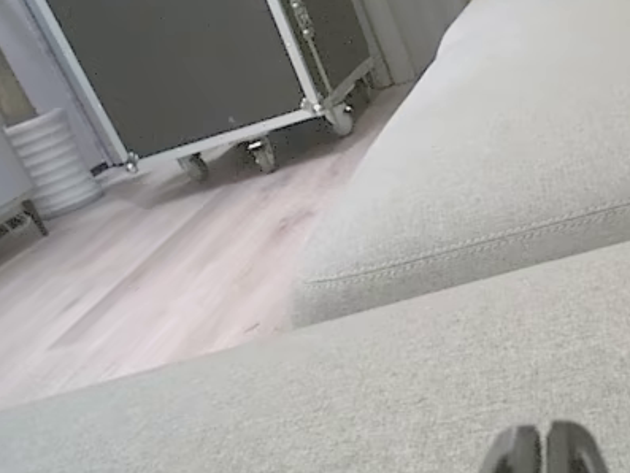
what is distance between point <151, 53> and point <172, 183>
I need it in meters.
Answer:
I'd say 0.631 m.
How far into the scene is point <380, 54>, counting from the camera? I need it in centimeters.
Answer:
The camera is 369.5 cm from point <380, 54>.
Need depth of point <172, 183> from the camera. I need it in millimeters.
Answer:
3321 mm, roughly.
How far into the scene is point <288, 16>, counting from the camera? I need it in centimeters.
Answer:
I'd say 269.3 cm.
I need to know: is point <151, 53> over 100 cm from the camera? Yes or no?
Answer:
yes
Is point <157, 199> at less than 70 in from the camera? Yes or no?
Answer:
no
